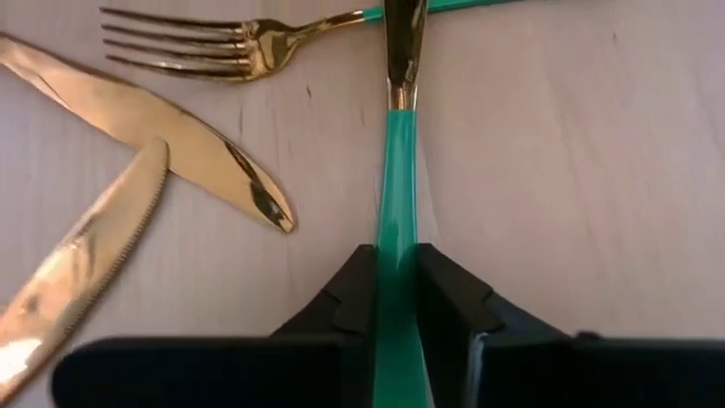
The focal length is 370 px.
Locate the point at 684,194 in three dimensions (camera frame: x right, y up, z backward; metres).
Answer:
(0.092, 0.003, -0.103)

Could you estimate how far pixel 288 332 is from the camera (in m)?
0.060

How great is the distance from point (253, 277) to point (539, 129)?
9.3cm

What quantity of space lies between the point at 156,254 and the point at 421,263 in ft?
0.247

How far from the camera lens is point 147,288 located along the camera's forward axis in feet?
0.343

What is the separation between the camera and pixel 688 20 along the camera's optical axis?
4.36 inches

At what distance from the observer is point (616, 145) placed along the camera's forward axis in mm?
106

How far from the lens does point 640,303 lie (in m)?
0.100

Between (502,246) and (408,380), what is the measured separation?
4.4 cm

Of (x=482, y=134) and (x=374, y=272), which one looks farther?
(x=482, y=134)

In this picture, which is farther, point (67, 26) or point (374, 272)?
point (67, 26)

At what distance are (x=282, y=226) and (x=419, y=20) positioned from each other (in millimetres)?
73

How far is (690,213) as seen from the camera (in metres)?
0.103

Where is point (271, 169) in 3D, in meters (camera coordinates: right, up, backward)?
(-0.026, 0.010, -0.108)

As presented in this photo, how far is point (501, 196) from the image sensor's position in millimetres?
105

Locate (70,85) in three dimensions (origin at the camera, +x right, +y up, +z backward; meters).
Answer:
(-0.090, 0.037, -0.114)

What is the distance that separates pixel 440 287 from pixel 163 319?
0.078 meters

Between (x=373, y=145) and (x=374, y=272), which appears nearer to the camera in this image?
(x=374, y=272)

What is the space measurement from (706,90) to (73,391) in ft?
0.516

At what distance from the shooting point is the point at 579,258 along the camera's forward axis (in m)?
0.102

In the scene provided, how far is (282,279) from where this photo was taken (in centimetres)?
10.4
